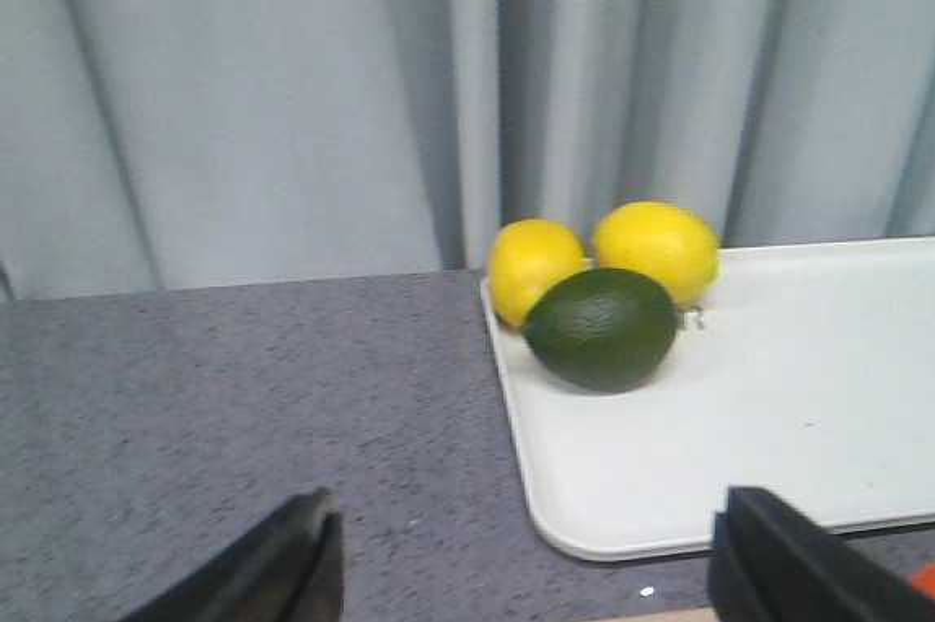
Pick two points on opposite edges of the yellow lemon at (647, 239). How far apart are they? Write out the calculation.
True size ≈ 8.0 cm
Endpoints: (605, 218), (715, 274)
Apparent size = √((715 − 605)² + (274 − 218)²) = 123 px
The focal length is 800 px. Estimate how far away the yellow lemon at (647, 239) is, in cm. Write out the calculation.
Distance from the camera = focal length × true size ÷ apparent size = 800 × 8.0 ÷ 123 = 52.0 cm
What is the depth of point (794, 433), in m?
0.427
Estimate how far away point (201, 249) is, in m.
0.537
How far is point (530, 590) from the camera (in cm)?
34.0
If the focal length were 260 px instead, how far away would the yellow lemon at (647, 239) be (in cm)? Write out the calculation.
Distance from the camera = focal length × true size ÷ apparent size = 260 × 8.0 ÷ 123 = 16.9 cm
